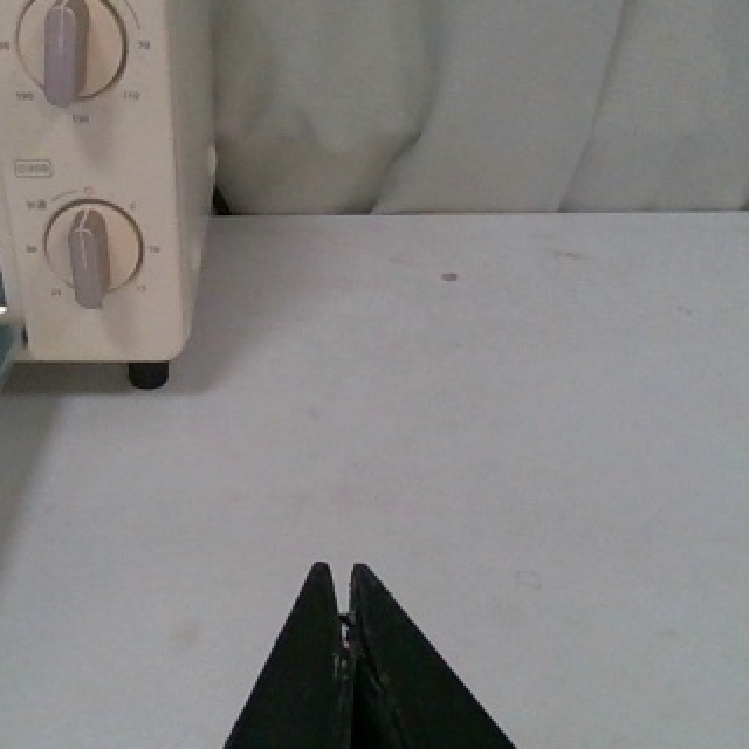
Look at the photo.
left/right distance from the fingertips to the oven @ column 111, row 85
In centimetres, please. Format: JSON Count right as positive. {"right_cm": -5.3}
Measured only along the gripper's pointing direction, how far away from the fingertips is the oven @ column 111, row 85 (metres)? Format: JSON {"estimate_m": 0.249}
